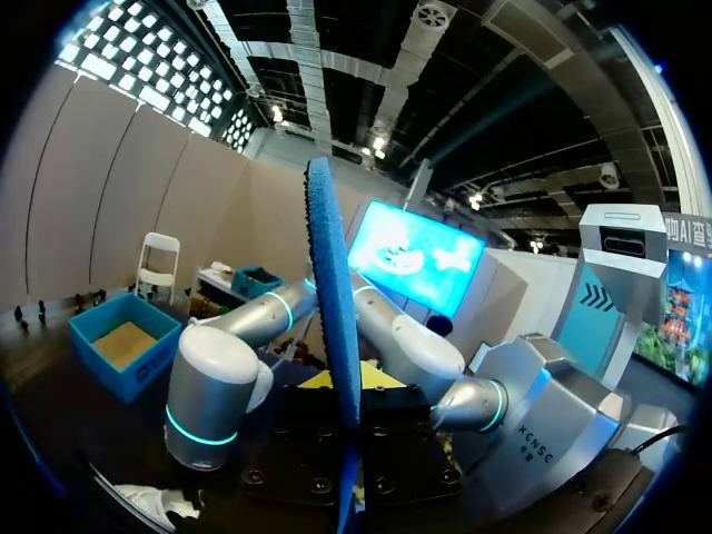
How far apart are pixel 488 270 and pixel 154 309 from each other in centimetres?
271.0

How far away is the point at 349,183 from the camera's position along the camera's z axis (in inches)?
307.15

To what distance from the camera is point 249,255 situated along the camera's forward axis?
246.7 cm

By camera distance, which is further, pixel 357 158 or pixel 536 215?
pixel 357 158

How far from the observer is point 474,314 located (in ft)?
7.415

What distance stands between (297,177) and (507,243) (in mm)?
8013

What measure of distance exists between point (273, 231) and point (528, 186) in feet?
21.381

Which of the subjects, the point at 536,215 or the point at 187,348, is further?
the point at 536,215

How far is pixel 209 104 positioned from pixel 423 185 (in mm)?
7068

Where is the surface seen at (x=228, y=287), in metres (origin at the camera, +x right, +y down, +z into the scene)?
(-1.009, 0.120, 1.700)

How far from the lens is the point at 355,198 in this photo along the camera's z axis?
2266 millimetres

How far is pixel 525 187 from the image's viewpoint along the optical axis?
497.7 centimetres

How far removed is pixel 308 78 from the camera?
3966 mm

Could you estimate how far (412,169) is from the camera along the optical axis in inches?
294.77

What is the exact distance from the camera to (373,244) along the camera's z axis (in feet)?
6.552

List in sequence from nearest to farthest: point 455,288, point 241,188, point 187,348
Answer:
point 187,348 → point 455,288 → point 241,188

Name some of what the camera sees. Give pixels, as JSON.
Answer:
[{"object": "insole", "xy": [335, 289]}]

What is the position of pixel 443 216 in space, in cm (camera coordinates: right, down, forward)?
(314.8, -199.0, 774.5)
